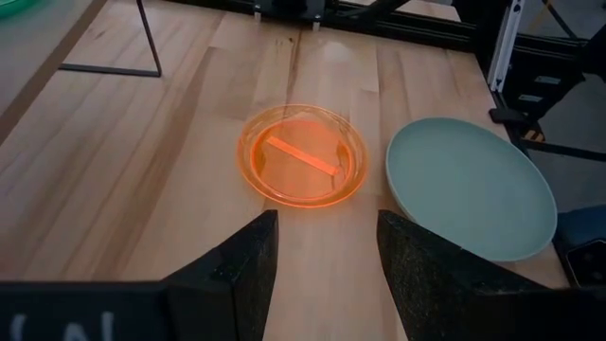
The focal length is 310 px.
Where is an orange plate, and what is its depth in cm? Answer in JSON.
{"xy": [303, 155], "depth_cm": 39.0}
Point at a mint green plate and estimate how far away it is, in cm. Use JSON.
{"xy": [471, 185], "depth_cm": 39.0}
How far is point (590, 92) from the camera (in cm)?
235.5
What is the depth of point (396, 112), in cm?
47.4
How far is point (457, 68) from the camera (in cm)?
57.6
